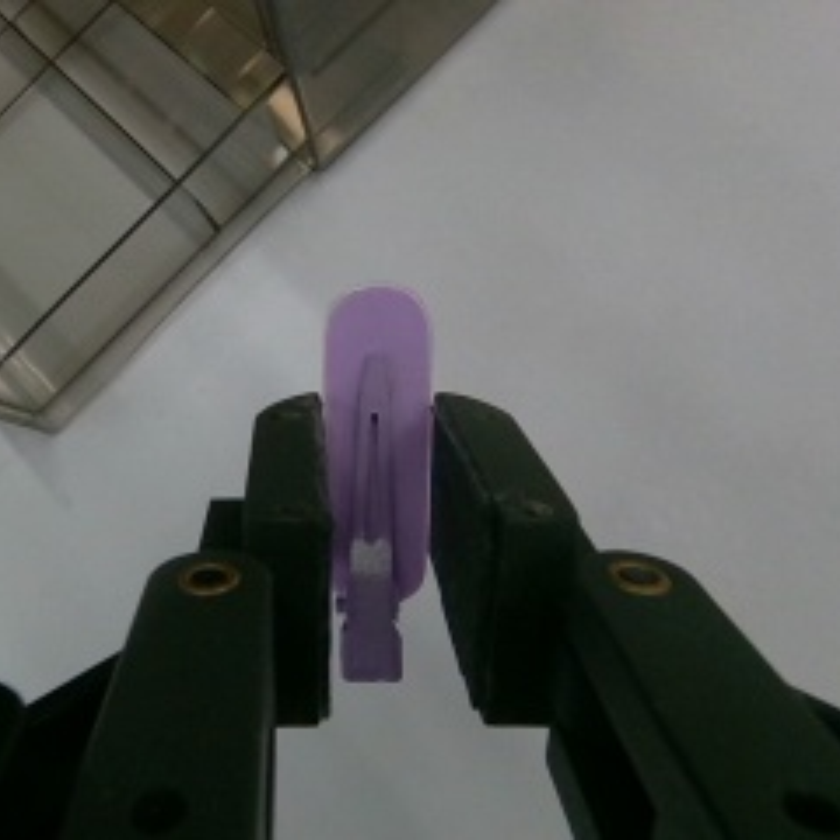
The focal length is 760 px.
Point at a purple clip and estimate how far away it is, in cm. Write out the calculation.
Location: (376, 341)
Opposite edges: (378, 288), (378, 680)
Size in pixels = 680 - 288 = 392 px
True size ≈ 4.7 cm
Depth = focal length · true size / size in pixels = 760 · 4.7 / 392 = 9.1 cm
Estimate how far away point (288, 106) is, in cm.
16.5
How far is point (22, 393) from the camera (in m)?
0.19
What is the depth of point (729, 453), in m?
0.16
